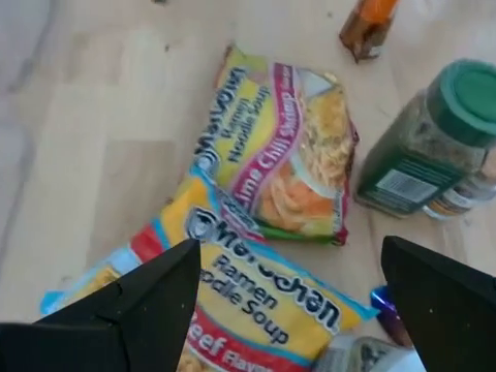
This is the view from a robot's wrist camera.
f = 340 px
<question>which direction does the spice jar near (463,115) need to be dragged to reach the ramen packet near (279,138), right or left?</question>
<answer>left</answer>
<question>The gripper should steer clear of the ramen packet. Does that mean moving down or up in the image?</question>
<answer>down</answer>
